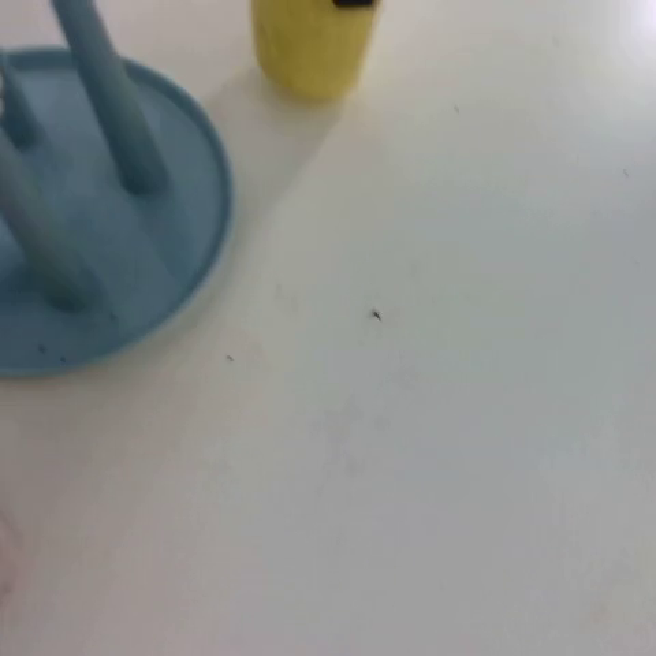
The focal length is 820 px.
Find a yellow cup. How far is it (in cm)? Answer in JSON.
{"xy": [310, 41], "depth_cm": 42.6}
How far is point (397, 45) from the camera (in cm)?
49.6
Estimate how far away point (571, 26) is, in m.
0.52
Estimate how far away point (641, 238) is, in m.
0.46
